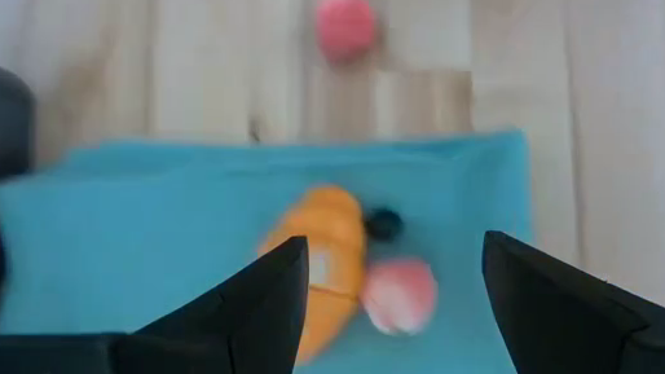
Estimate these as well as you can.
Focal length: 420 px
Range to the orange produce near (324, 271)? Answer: 6.0 in
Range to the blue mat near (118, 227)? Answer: 7.5 in
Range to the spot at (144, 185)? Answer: 7.4 in
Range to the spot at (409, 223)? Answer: 7.0 in
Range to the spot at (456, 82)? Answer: 7.5 in
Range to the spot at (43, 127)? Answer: 8.7 in
